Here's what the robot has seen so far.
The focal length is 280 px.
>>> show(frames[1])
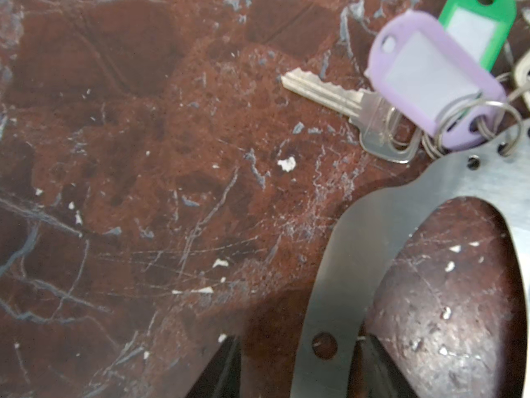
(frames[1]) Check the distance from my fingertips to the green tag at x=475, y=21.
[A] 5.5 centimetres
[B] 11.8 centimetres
B
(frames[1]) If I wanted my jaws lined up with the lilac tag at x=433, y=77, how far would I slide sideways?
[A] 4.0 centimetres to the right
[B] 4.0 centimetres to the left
A
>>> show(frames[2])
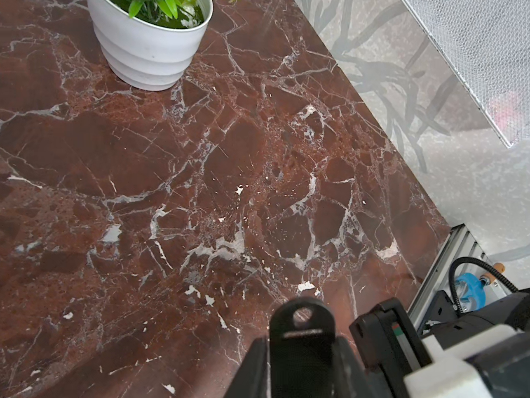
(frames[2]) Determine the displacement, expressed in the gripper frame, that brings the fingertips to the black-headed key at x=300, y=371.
0.1 centimetres to the right / 0.3 centimetres down / 0.3 centimetres back
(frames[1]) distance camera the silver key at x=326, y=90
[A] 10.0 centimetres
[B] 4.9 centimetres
A
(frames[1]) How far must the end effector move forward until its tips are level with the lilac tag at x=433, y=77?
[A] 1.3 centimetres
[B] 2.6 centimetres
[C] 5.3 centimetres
B
